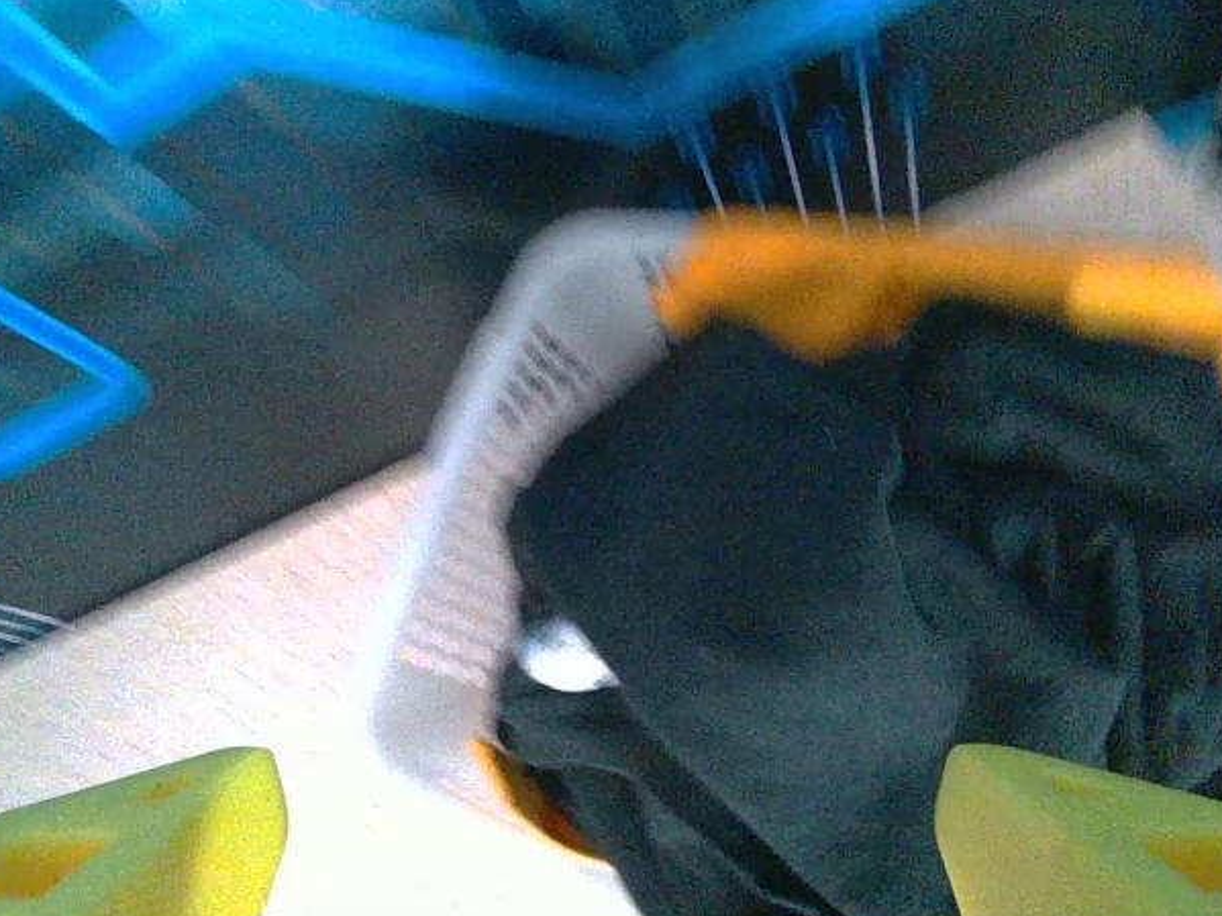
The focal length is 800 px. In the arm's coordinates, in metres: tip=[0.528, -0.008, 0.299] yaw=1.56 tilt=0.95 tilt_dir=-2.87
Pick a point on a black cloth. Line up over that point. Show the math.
Black cloth: at (849, 568)
Going straight down, the gripper lands at: (772, 823)
Gap right in the picture ≈ 0.026 m
Gap up in the picture ≈ 0.050 m
Picture right, in the arm's axes = (cos(yaw), sin(yaw)) = (cos(1.56), sin(1.56)) = (0.011, 1.000)
Picture up, in the arm's axes = (-sin(yaw), cos(yaw)) = (-1.000, 0.011)
Move = gap right × picture right + gap up × picture up = 0.026 × (0.011, 1.000) + 0.050 × (-1.000, 0.011) = (-0.050, 0.027) m
Target = tip + move = (0.528, -0.008) + (-0.050, 0.027) = (0.478, 0.019) m
Length of the move = √((-0.050)² + 0.027²) = 0.057 m
Lined up before moving (within 0.02 m)? 0.057 ≥ 0.02, so no
